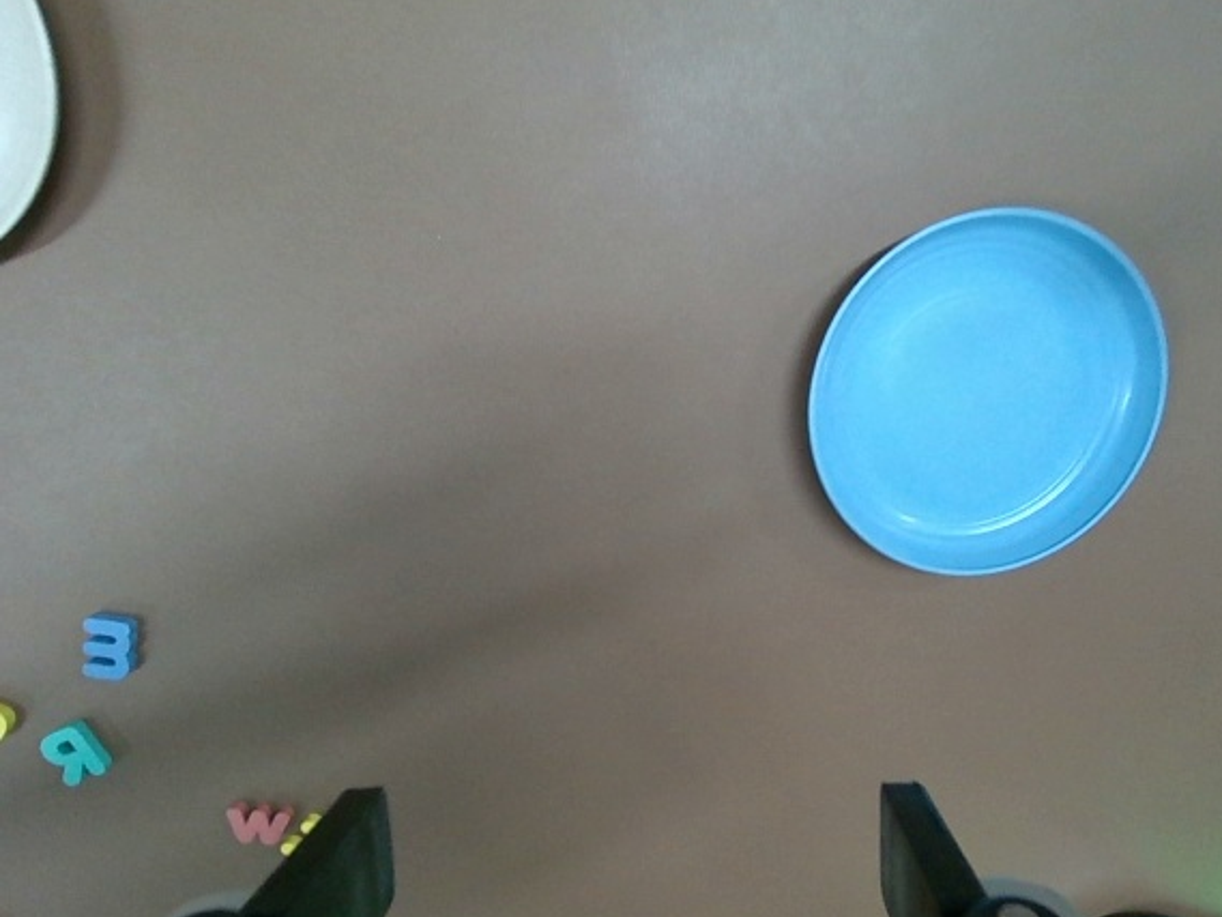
Quick one: is the blue plate near (x=991, y=379) under 10 cm wide?
No.
